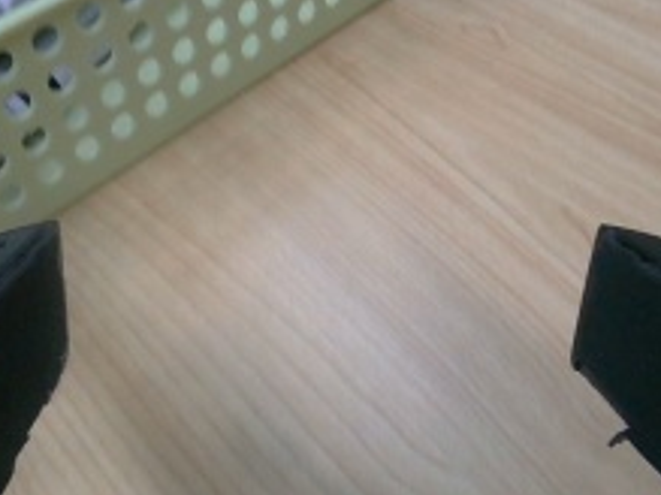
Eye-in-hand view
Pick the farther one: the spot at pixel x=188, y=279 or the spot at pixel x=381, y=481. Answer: the spot at pixel x=188, y=279
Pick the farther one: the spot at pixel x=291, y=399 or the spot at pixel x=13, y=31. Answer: the spot at pixel x=291, y=399
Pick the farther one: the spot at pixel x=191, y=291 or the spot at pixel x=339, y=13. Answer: the spot at pixel x=339, y=13
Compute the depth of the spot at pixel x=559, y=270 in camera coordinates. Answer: 22.1 centimeters
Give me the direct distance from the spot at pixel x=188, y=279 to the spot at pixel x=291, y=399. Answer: 5.4 centimeters
